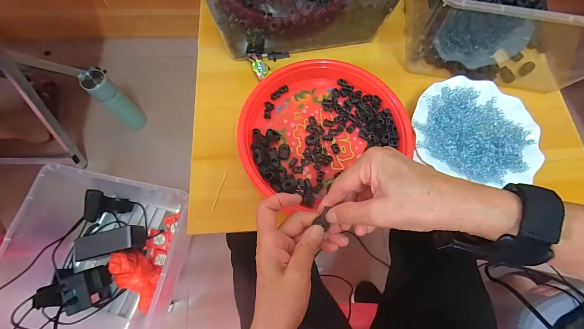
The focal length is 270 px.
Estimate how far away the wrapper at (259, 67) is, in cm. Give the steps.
Edge pixels: (249, 53), (264, 78)
Actual size ≈ 4.5 cm
Size in the image = √((264 - 249)² + (78 - 53)²) = 29 px
Depth = focal length × actual size / size in the image = 270 × 4.5 / 29 = 41.9 cm
